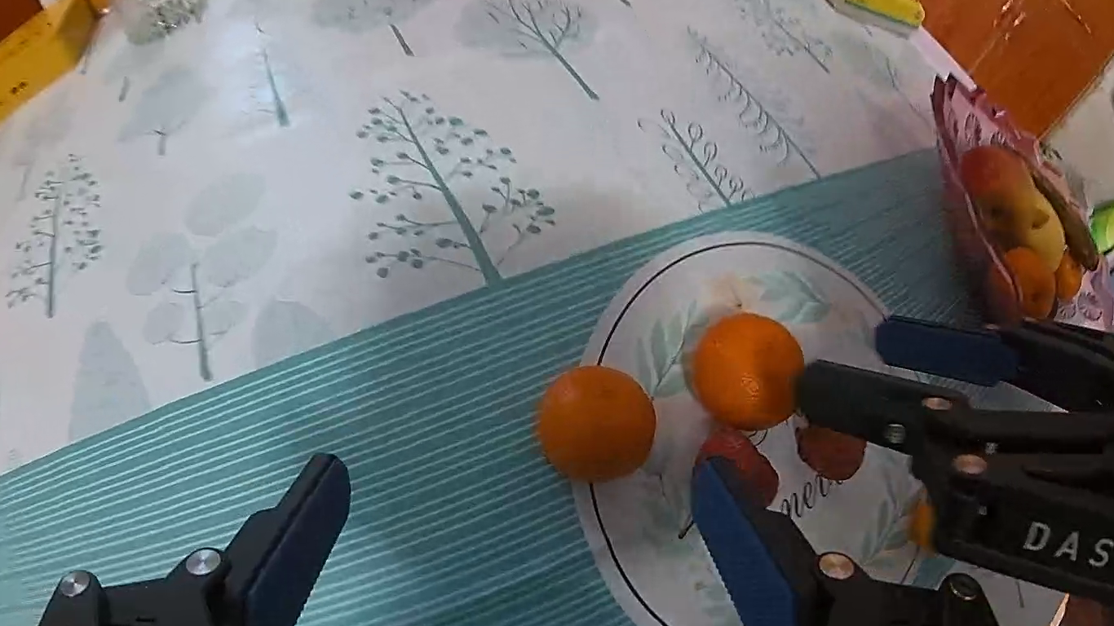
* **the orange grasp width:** 0.039 meters
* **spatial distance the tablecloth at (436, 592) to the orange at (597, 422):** 0.081 meters
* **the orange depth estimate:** 0.149 meters
